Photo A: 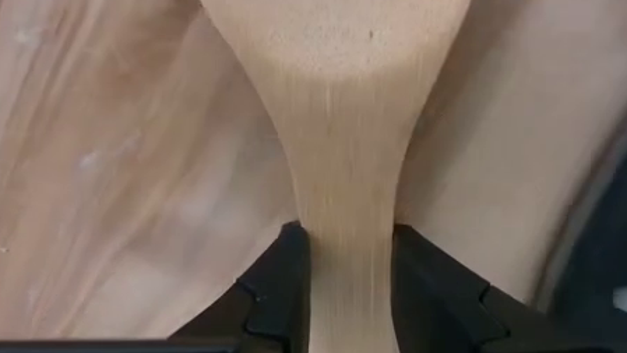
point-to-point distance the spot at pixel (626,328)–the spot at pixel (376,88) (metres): 0.08
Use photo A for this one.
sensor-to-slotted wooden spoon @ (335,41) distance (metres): 0.08
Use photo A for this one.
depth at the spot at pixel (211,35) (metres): 0.09
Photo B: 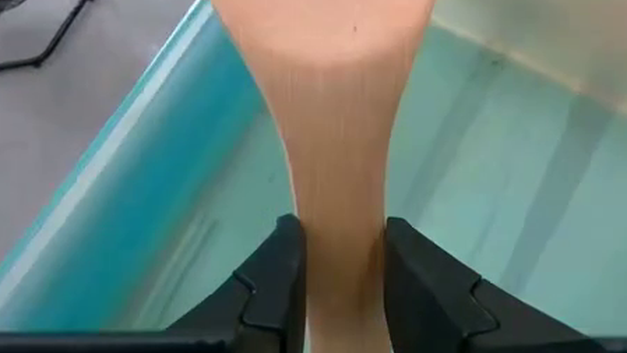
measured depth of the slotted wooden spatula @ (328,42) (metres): 0.09
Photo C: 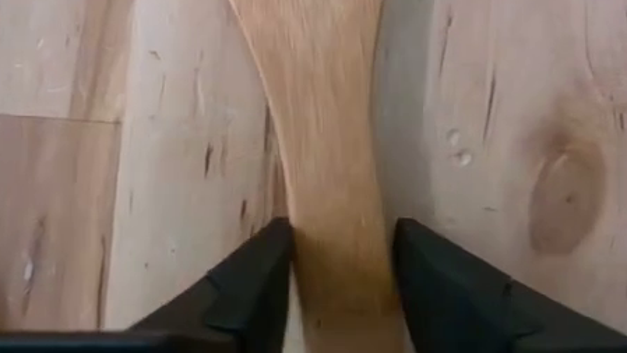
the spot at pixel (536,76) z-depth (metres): 0.10
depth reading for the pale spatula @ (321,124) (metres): 0.09
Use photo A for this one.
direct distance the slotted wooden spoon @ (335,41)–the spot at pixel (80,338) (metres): 0.11
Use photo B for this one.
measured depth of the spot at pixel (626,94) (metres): 0.16
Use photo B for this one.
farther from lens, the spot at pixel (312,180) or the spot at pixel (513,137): spot at pixel (513,137)
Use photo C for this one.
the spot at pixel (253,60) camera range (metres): 0.10
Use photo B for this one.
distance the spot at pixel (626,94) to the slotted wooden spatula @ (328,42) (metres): 0.13
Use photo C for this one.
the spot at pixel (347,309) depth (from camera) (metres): 0.09
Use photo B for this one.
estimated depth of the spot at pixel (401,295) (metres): 0.09
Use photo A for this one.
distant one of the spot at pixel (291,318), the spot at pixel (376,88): spot at pixel (376,88)
